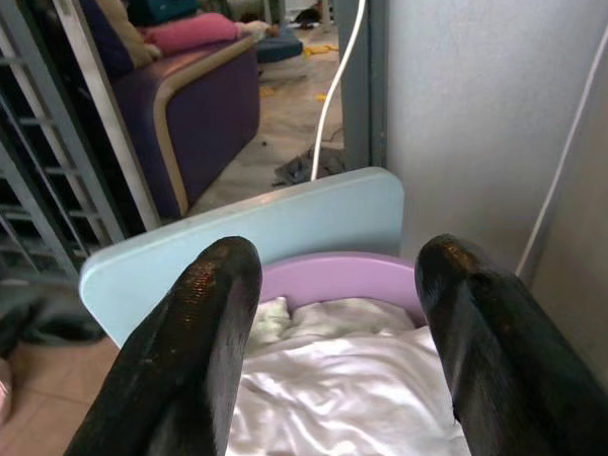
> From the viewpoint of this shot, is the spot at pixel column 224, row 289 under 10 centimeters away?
yes
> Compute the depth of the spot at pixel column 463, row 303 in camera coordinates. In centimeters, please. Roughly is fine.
That's 8 centimeters.
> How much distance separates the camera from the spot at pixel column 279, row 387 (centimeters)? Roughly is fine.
About 36 centimeters.
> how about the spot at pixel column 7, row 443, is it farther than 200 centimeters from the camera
no
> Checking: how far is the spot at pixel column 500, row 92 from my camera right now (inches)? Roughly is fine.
28 inches or so.
